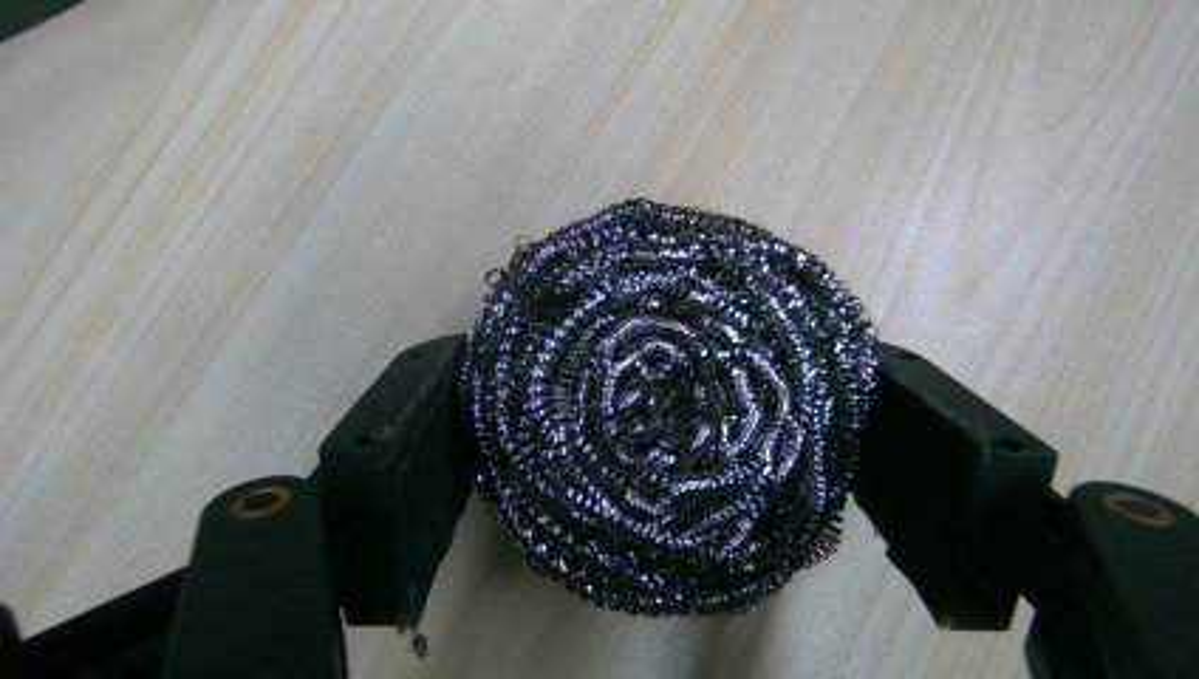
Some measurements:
Input: Can the hand, opened 10 centimetres, get around the round steel-wool scourer at <668, 369>?
Output: yes
Input: Depth to the round steel-wool scourer at <668, 369>, please.
Output: 7.8 centimetres
